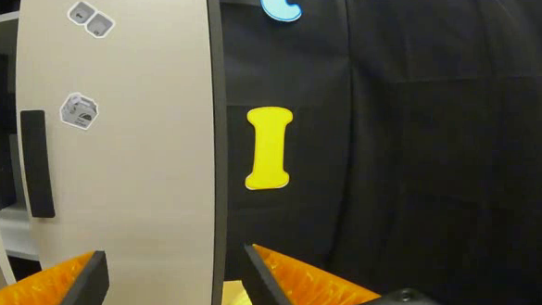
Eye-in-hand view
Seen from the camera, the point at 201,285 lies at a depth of 40.3 centimetres.
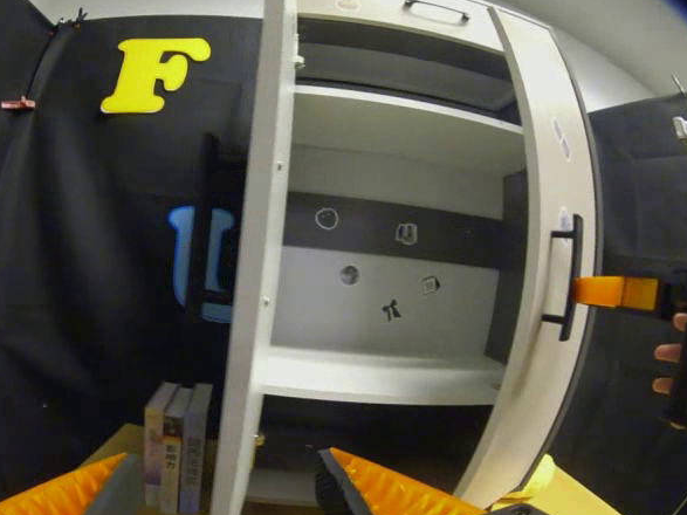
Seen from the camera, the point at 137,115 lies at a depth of 84.9 centimetres.
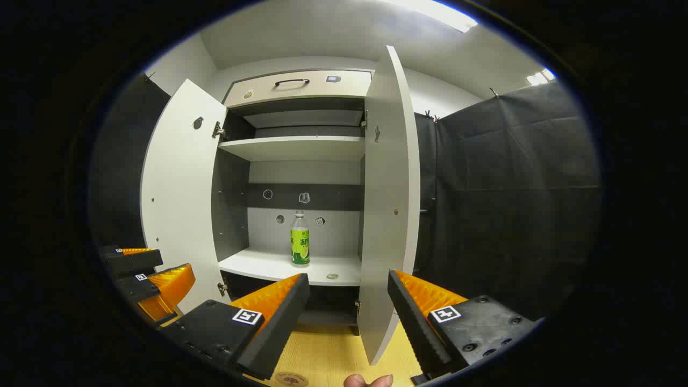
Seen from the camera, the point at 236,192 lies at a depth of 58.2 centimetres.
